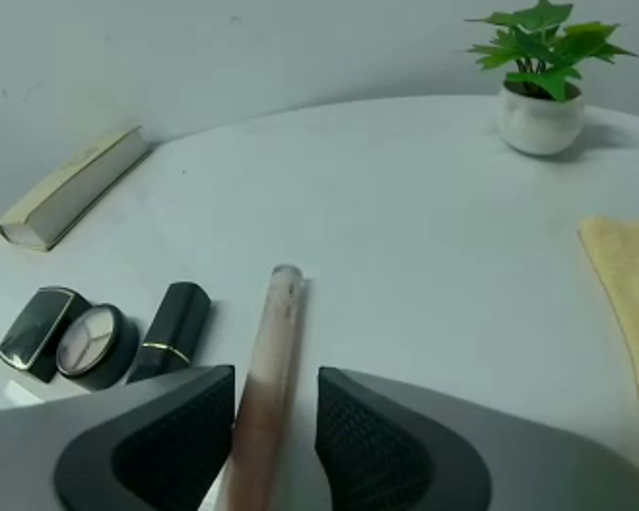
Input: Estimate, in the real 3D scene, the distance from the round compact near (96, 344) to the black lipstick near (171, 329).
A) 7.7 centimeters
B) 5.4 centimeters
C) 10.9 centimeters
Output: B
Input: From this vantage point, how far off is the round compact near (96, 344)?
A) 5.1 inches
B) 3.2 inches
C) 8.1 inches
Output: A
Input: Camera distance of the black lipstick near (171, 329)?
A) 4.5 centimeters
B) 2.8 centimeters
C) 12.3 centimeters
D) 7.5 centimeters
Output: C
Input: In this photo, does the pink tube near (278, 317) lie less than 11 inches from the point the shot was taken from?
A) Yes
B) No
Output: A
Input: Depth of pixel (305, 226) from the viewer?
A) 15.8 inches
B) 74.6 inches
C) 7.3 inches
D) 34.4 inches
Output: C
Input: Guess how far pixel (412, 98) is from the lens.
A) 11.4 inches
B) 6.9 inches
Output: A
